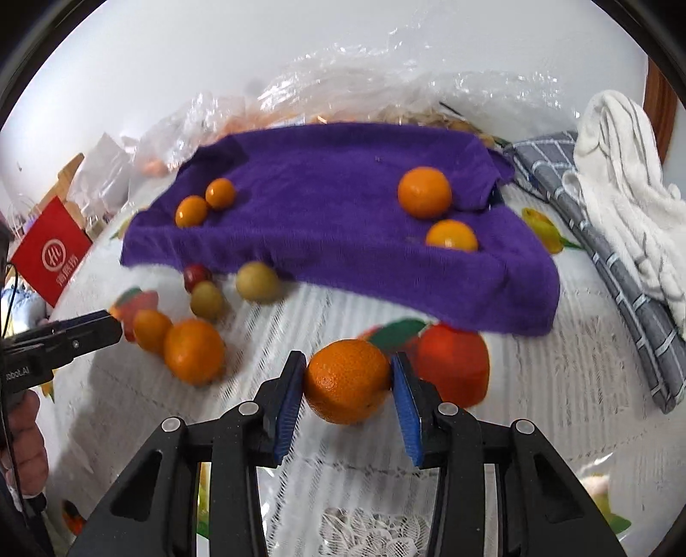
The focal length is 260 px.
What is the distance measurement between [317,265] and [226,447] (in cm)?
11.9

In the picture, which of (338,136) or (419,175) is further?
(338,136)

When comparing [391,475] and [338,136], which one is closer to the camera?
[391,475]

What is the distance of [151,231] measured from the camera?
184mm

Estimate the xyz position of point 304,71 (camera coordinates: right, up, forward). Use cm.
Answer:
(-6.2, 31.5, 27.7)

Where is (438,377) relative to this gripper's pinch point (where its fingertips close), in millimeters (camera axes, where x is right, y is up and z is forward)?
(47, -9, 1)

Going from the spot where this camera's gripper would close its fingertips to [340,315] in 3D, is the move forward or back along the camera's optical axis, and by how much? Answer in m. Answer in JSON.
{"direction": "forward", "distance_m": 0.031}

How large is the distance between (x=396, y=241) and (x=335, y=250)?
3.5cm

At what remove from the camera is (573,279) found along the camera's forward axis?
0.506ft

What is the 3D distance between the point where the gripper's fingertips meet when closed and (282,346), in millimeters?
46

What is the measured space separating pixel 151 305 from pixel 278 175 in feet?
0.610

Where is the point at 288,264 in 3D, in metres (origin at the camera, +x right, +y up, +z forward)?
(-0.038, 0.018, 0.165)

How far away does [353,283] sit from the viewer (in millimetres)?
162

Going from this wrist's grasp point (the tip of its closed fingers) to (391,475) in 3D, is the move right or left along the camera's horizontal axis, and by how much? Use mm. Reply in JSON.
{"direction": "right", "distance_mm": 20}

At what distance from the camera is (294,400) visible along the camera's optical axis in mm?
92

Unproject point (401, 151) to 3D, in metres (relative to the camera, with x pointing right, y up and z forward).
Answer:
(0.060, 0.159, 0.264)

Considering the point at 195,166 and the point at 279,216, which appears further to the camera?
the point at 195,166

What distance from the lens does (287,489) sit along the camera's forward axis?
10.2 centimetres

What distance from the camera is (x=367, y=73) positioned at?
264mm

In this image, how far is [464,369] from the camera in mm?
131

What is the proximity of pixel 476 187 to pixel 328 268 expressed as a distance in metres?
0.141

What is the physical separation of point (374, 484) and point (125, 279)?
0.948ft

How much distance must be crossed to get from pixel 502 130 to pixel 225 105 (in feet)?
1.383

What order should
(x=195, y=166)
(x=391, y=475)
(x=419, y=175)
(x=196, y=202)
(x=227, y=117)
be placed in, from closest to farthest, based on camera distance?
(x=391, y=475) < (x=419, y=175) < (x=196, y=202) < (x=195, y=166) < (x=227, y=117)

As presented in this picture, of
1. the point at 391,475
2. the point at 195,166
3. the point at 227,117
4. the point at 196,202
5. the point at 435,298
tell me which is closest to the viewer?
the point at 391,475

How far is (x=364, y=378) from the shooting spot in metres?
0.100

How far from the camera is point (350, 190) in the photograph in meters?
0.230
